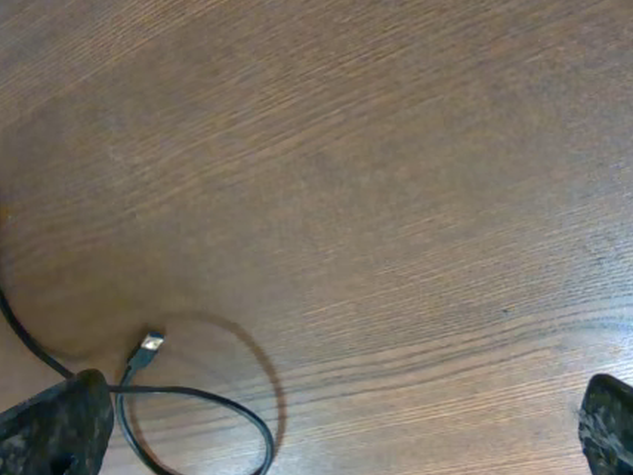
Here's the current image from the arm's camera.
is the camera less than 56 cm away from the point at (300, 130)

Yes.

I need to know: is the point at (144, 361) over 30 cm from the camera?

Yes.

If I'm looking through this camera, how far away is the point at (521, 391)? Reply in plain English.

The point at (521, 391) appears at a camera distance of 30.1 cm.

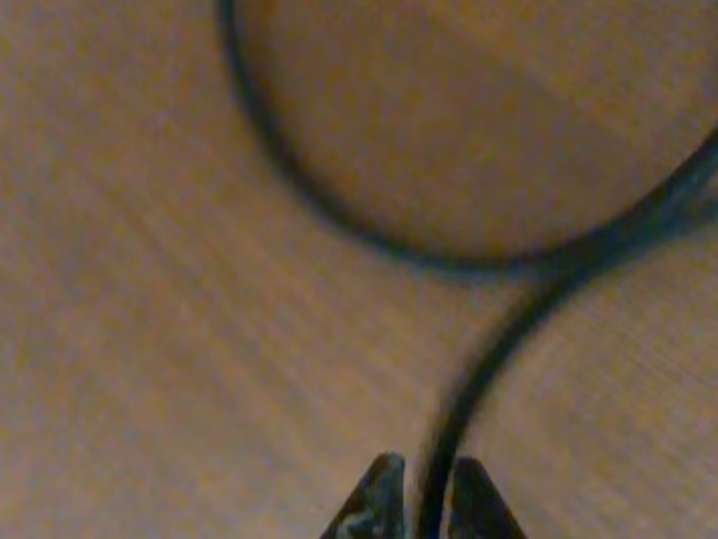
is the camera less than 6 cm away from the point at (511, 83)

No.

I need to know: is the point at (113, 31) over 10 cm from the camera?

Yes.

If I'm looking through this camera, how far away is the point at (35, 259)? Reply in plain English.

The point at (35, 259) appears at a camera distance of 22.4 cm.

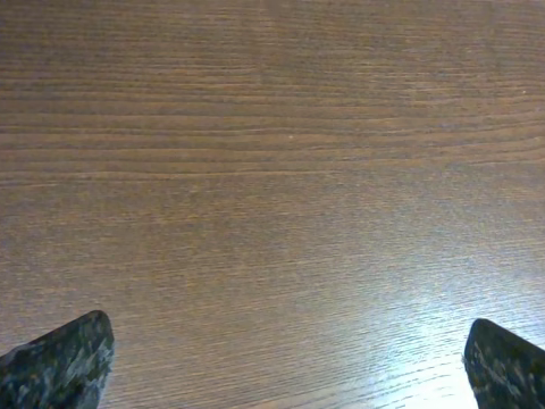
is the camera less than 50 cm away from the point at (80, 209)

Yes.

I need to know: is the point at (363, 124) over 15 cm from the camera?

Yes.

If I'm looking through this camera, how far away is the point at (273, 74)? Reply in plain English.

The point at (273, 74) appears at a camera distance of 21.4 cm.

